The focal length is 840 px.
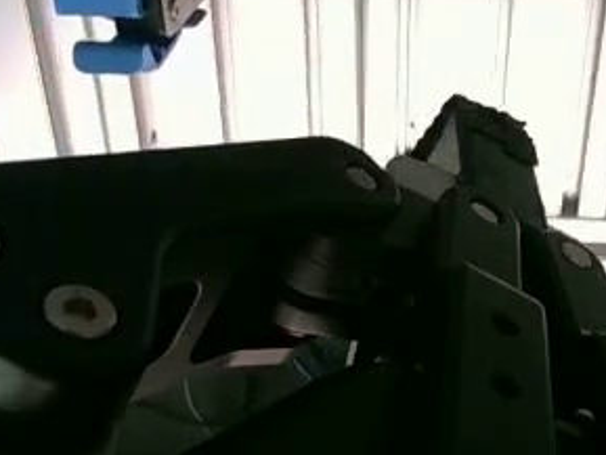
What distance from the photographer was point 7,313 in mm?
72

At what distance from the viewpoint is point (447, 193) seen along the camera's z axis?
123 millimetres

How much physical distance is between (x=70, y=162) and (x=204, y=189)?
15 millimetres

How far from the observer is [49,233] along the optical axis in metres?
0.08

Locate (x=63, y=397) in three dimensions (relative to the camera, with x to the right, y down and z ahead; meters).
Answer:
(-0.019, 0.014, 0.071)

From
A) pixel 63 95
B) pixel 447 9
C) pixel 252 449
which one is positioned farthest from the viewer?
pixel 63 95

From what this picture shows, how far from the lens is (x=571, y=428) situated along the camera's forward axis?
0.300ft

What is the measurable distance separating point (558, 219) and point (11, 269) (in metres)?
0.35

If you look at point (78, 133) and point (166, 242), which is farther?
point (78, 133)

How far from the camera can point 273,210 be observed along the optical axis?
0.10m

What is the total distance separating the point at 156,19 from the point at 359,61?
6.88 inches

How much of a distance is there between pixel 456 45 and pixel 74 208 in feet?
0.96

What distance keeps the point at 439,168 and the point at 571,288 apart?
3.4 centimetres

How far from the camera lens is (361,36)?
1.175 ft

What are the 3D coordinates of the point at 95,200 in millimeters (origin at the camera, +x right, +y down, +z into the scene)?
(-21, -3, 88)

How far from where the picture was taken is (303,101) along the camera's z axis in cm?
37.8

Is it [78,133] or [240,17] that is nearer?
[240,17]

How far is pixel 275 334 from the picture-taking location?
10.9 centimetres

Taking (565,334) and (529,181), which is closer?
(565,334)

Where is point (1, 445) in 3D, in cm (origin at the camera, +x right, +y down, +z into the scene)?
(-2.5, 1.8, 7.4)

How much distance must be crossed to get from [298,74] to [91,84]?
95 millimetres

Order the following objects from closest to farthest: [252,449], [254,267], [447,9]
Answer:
[252,449], [254,267], [447,9]

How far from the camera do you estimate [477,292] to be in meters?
0.09
